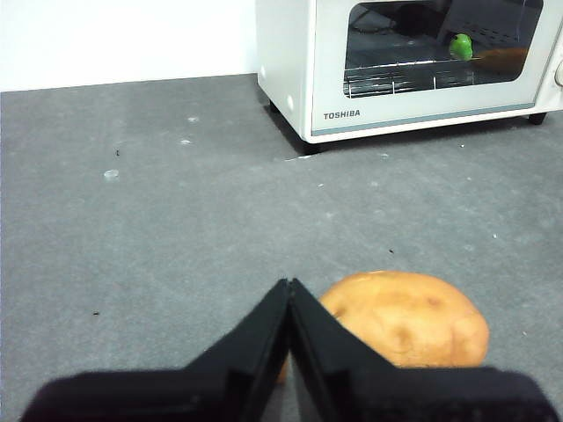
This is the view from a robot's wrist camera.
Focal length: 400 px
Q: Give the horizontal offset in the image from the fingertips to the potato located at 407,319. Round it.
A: 5 centimeters to the right
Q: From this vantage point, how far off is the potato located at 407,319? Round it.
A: about 18 centimeters
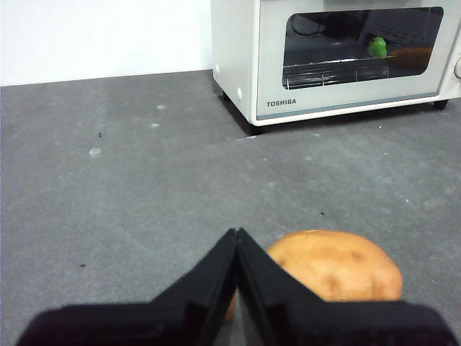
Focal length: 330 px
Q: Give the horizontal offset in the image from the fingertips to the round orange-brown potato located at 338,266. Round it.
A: 6 centimeters to the right
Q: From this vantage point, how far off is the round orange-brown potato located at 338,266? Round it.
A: about 19 centimeters
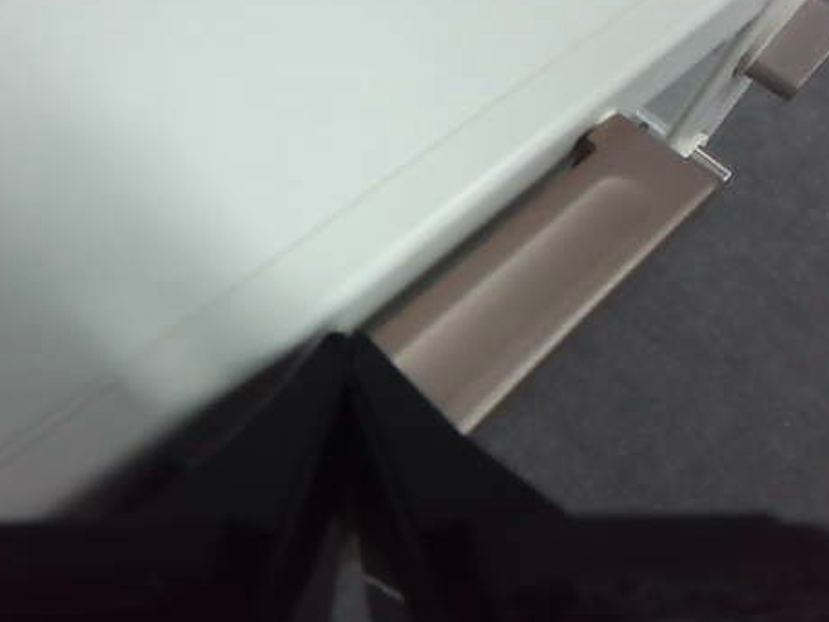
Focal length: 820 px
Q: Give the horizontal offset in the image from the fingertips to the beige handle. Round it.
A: 4 centimeters to the right
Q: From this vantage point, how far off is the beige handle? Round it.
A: about 16 centimeters
